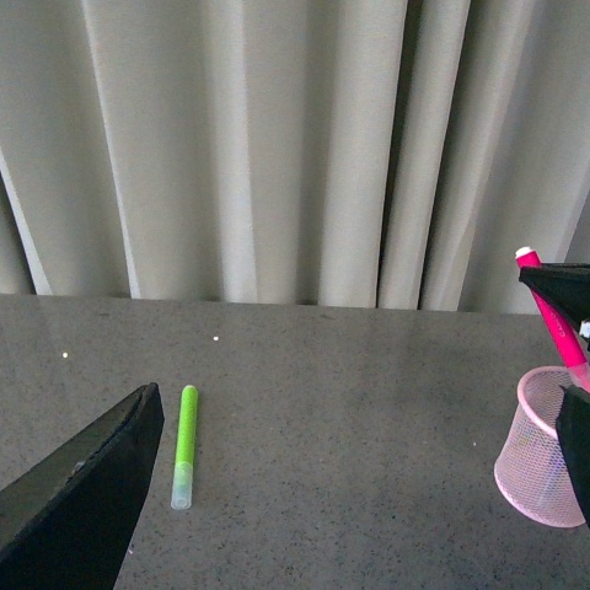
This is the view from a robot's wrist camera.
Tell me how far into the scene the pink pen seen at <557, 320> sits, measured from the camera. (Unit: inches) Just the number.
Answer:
13.3
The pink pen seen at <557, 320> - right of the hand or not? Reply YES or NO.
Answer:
YES
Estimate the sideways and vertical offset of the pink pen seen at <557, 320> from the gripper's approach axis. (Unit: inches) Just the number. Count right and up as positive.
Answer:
6.4, -4.3
